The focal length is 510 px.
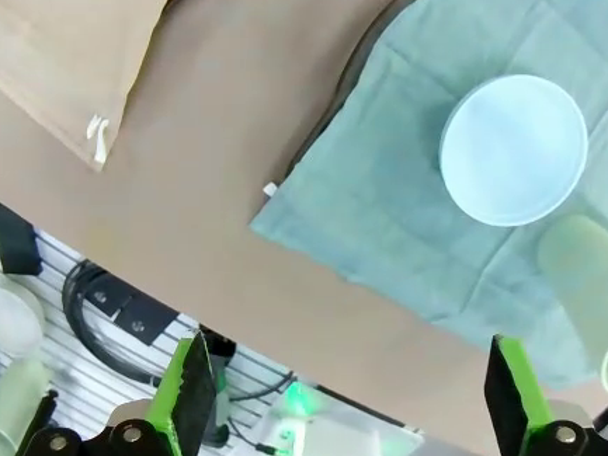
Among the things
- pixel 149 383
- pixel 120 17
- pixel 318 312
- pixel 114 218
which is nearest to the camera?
pixel 120 17

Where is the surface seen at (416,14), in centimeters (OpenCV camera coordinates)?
(7.9, -15.3, 33.5)

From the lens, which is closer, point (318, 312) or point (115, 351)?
point (318, 312)

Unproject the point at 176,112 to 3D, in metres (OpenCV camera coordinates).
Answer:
(-0.102, -0.091, 0.389)

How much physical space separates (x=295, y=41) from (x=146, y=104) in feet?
0.421

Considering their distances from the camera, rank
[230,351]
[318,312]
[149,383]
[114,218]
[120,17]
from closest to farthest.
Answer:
[120,17] → [114,218] → [318,312] → [230,351] → [149,383]

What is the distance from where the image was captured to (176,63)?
372 mm

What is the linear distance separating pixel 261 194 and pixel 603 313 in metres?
0.279

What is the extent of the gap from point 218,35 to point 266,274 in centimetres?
20.9

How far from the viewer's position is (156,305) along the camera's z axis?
2.046 feet

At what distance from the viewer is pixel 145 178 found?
0.413 m

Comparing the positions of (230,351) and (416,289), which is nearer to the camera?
(416,289)

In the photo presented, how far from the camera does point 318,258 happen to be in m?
0.442

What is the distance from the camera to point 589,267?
338 millimetres

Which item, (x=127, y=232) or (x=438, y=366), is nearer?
(x=127, y=232)

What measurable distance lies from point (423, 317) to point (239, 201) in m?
0.204

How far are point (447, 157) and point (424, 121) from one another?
0.053 m

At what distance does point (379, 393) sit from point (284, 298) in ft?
0.511

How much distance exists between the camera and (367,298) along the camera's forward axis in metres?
0.461

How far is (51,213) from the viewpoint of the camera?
1.405ft

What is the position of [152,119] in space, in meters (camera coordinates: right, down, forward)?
(-0.123, -0.086, 0.391)

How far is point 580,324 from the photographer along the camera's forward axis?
1.070 feet

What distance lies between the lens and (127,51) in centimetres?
35.4
